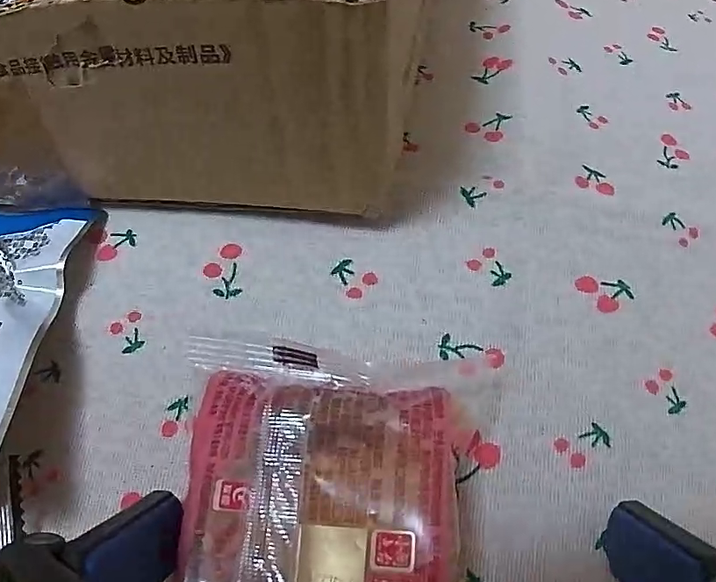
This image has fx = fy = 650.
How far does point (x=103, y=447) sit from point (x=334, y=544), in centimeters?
Roughly 7.3 cm.
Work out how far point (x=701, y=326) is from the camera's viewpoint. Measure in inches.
Roughly 6.8 in.
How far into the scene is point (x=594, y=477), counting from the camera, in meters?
Roughly 0.150 m.
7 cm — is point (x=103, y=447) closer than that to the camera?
No.
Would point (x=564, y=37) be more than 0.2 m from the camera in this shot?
Yes.
